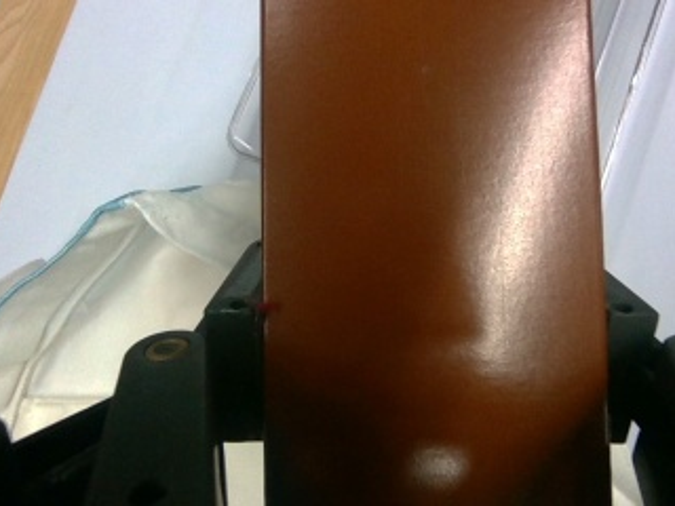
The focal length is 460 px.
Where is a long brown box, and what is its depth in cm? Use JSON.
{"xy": [437, 338], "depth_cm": 7.4}
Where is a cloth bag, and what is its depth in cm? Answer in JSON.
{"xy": [45, 332], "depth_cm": 19.7}
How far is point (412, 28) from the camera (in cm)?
7.7
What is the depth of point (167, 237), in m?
0.157
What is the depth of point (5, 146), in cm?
32.4
